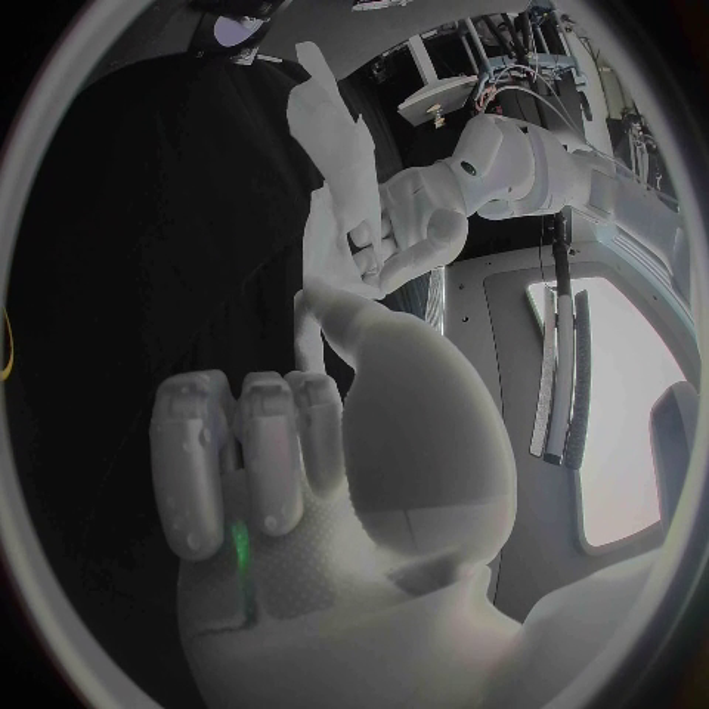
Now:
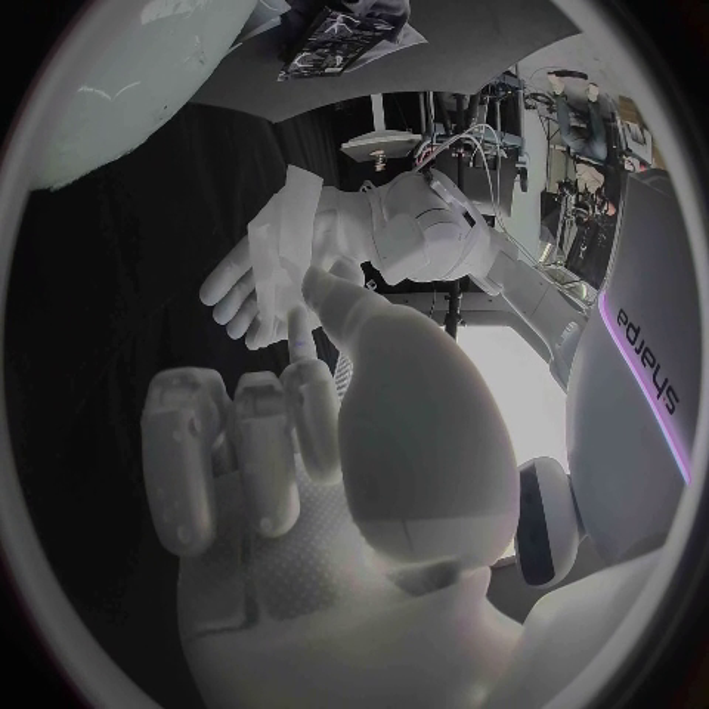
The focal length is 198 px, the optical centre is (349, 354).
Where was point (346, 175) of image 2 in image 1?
[409, 143]
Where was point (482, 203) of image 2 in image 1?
[555, 133]
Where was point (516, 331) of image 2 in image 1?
[608, 283]
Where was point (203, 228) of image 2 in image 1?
[283, 197]
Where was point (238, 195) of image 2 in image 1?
[311, 167]
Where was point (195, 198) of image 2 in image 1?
[271, 171]
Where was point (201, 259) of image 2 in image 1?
[286, 226]
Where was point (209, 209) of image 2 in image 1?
[286, 180]
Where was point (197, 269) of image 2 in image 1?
[283, 236]
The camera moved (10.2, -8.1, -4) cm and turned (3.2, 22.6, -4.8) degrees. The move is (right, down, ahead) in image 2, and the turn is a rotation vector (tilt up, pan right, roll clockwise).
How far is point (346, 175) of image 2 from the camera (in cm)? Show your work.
Same point in image 1: (409, 143)
Lens distortion: too large to triangulate
Estimated depth ~ 227.2 cm
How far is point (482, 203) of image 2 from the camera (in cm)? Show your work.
Same point in image 1: (555, 133)
Lens distortion: too large to triangulate
Estimated depth ~ 100.7 cm
